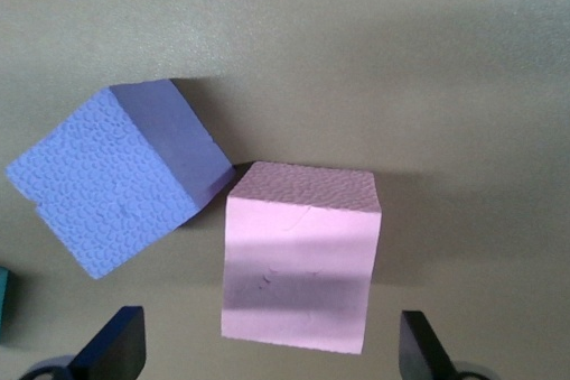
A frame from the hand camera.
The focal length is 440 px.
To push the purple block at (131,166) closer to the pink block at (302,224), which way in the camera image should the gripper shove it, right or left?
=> right
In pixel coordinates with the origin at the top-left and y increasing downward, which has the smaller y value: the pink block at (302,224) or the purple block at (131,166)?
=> the purple block
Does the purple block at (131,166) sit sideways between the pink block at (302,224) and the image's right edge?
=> no
